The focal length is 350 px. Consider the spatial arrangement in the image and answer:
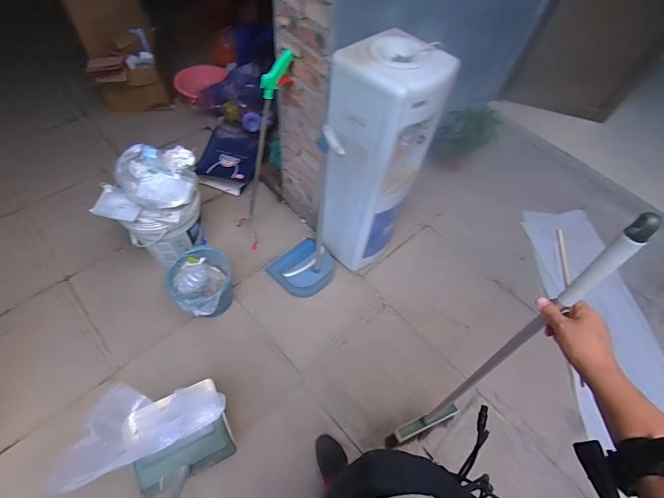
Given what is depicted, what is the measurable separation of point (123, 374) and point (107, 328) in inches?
9.23

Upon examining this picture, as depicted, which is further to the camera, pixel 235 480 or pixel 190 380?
pixel 190 380

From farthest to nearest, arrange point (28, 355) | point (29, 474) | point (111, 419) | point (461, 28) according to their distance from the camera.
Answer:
point (461, 28), point (28, 355), point (29, 474), point (111, 419)

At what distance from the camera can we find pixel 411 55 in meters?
1.022

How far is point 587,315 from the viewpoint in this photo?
48.7 cm

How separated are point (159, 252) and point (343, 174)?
0.861 meters

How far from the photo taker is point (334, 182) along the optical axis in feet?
4.215

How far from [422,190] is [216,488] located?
1.673m

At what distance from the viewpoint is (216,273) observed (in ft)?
4.529

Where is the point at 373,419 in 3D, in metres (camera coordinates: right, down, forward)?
(0.157, 0.647, 1.310)

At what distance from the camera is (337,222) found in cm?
143.9

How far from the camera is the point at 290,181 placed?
5.563 feet

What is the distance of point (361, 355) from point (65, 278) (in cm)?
136.7

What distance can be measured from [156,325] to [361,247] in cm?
92.9

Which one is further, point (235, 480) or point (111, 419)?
point (235, 480)

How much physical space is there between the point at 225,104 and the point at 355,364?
64.07 inches

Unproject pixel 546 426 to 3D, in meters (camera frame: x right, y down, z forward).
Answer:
(0.868, 0.720, 1.400)

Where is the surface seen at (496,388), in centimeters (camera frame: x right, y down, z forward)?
(71.9, 60.8, 150.5)

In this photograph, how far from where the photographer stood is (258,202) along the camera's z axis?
1.626 metres

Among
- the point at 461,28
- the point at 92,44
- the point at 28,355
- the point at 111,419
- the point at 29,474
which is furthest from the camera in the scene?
the point at 92,44

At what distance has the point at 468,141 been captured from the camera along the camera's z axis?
1.844 meters

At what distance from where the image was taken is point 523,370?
147.2 centimetres

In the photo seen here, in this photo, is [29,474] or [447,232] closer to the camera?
[29,474]
